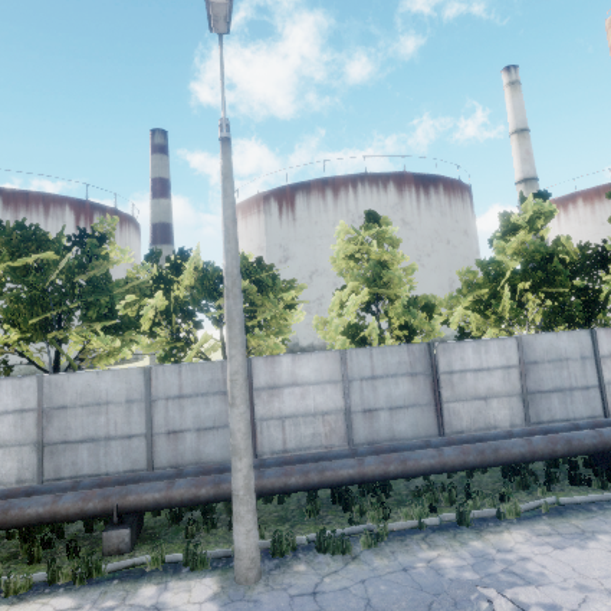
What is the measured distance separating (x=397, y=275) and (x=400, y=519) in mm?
8202

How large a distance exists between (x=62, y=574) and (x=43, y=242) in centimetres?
914

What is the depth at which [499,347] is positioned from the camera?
15096 millimetres

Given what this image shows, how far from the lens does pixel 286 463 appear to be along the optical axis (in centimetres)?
1201

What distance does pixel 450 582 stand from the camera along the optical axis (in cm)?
826

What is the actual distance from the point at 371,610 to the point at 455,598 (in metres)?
1.34

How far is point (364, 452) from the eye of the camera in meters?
12.4

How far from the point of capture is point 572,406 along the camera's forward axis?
15631 mm

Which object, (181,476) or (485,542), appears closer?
(485,542)

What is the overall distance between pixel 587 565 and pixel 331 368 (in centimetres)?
754

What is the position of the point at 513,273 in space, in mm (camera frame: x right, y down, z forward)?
(9336, -1491, 20786)

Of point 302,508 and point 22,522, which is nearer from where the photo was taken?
point 22,522

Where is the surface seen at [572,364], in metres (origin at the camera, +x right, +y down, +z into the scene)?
(8.87, 1.89, 15.73)

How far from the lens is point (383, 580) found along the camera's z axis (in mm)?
8690

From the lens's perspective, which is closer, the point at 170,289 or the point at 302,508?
the point at 302,508

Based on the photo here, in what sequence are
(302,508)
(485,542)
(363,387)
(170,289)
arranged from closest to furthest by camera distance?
(485,542) < (302,508) < (363,387) < (170,289)

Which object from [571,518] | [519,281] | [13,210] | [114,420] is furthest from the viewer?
[13,210]

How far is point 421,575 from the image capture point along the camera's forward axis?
344 inches

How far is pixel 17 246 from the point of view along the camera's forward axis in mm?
13407

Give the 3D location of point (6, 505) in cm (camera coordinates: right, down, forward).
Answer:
(-637, 420, 1014)

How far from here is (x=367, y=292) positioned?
17093 millimetres

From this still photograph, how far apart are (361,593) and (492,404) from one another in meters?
8.53

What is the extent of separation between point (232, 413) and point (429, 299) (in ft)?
36.5
